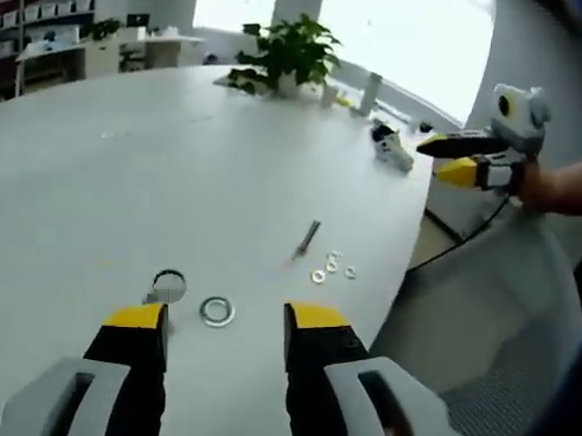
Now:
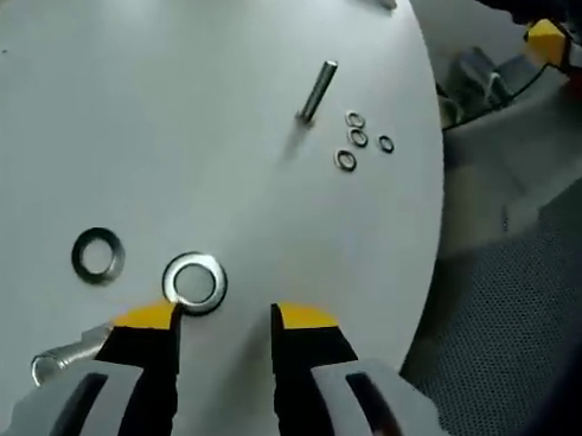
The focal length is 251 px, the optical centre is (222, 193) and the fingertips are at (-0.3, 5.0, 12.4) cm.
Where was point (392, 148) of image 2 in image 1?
[354, 277]
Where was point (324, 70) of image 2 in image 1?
[313, 224]
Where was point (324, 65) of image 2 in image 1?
[313, 222]
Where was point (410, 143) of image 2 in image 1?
[372, 276]
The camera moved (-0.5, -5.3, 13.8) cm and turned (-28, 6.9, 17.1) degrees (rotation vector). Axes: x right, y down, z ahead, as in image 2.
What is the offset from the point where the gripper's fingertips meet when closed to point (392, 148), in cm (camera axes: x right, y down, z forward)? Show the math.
In image 1: (354, 277)
Lens distortion: noticeable, but triangulation still works here
Corrected for the turn = (354, 277) rotated by (28, -6.9, -17.1) degrees = (317, 116)
Shift in x = 317 - 392 = -75 px
Pixels from centre = 317 - 222 = 95 px
Depth = (focal length * move right - pixels from centre * move ahead) / shift = (251 * (-0.5) - 95 * 13.8) / (-75) = (-125.5 - 1311) / (-75) = -1436.5 / (-75) = 19.2 cm
Right of the camera ≈ 15.9 cm
Down from the camera ≈ -4.2 cm
From the fingertips = (right, down, depth) - fingertips = (15.9, -4.2, 19.2) - (-0.3, 5.0, 12.4) = (16.2, -9.2, 6.8) cm
Between the fingers? no
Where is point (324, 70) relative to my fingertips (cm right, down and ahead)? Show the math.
In image 1: (313, 224)
Lens distortion: too large to triangulate
Depth by eye ≈ 14.3 cm
Right of the camera ≈ 6.8 cm
Down from the camera ≈ -8.2 cm
From the fingertips = (right, down, depth) - fingertips = (6.8, -8.2, 14.3) - (-0.3, 5.0, 12.4) = (7.1, -13.2, 1.9) cm
Between the fingers? no
